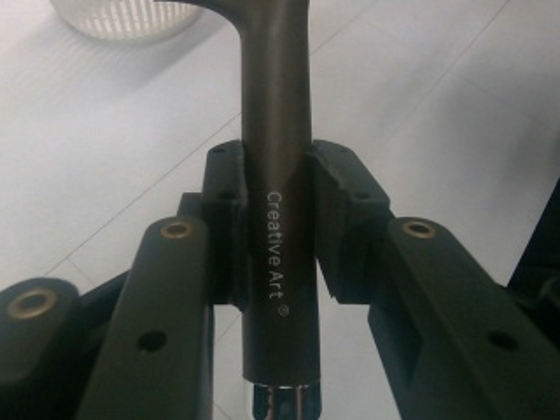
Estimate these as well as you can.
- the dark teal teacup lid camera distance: Can't see any dark teal teacup lid
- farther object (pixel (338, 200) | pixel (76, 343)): Pixel (338, 200)
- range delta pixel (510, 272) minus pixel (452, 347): 183 millimeters
